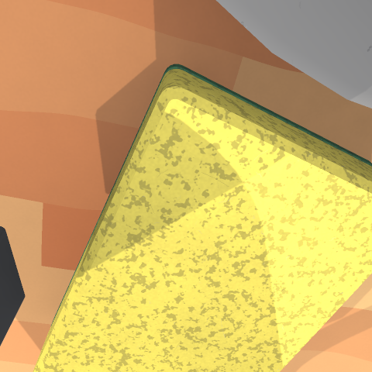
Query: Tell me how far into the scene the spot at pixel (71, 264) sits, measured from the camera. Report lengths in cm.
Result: Somewhere near 12.7 cm.
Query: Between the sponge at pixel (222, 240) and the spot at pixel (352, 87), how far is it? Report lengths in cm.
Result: ~4.5 cm
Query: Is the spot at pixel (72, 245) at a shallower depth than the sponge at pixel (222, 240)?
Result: Nope.
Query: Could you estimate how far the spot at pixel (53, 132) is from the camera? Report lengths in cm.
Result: Roughly 10.4 cm from the viewpoint.
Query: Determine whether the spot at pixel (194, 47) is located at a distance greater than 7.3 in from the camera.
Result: Nope.
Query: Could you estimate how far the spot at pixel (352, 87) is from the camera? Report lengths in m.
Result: 0.077 m.
